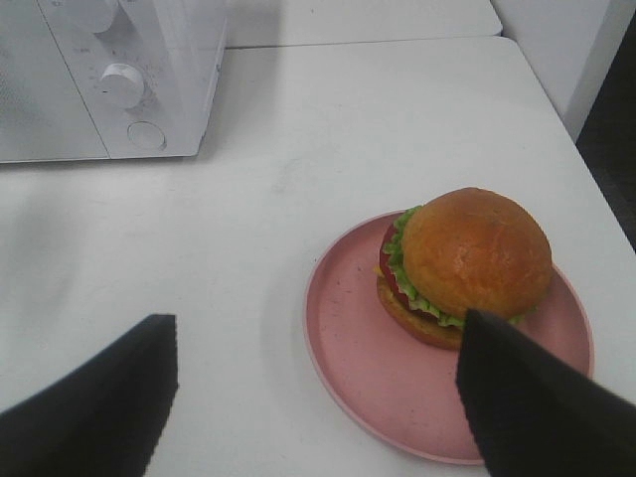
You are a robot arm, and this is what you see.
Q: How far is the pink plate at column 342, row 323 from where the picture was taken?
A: The depth is 0.397 m.
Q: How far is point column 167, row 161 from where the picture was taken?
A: The depth is 0.543 m.
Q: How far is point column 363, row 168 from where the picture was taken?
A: The depth is 0.524 m.
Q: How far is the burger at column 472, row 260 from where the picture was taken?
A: The depth is 0.322 m.
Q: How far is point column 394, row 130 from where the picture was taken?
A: The depth is 0.564 m.
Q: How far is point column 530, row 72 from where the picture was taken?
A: The depth is 0.630 m.
